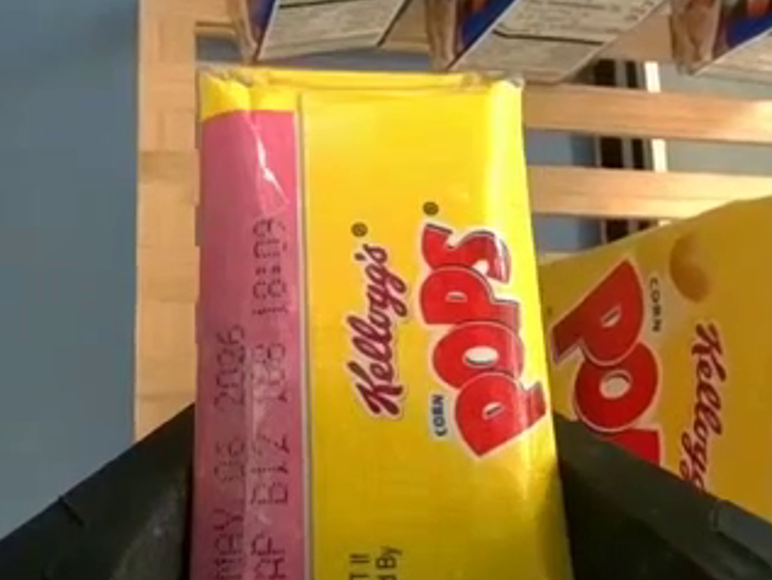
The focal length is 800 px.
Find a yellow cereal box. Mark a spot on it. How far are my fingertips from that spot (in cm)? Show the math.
Where the fingertips would meet: at (384, 445), depth ≈ 10.9 cm
Yellow cereal box: at (386, 566), depth ≈ 7.9 cm
Ahead = object depth − fingertip depth = 7.9 − 10.9 = -3.0 cm
Right of the fingertips ≈ -0.3 cm
Down from the fingertips ≈ 0.7 cm
Straight-line distance = √(ahead² + right² + down²) = √((-3.0)² + (-0.3)² + 0.7²) = 3.1 cm
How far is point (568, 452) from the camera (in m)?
0.088
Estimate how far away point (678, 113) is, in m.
0.257
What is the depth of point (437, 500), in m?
0.081
